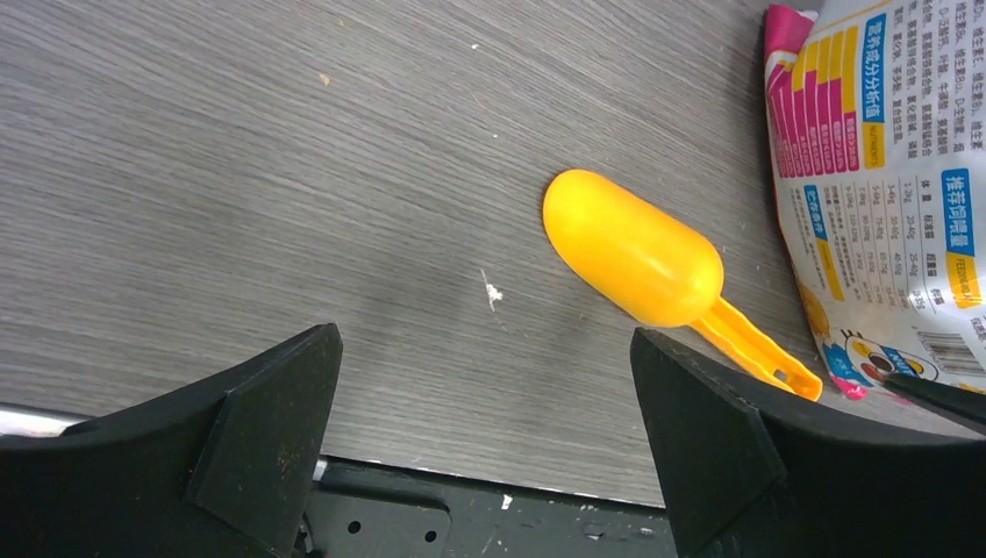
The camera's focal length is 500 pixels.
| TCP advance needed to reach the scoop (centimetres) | 9.6 |
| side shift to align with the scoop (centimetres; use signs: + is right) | 8.6 |
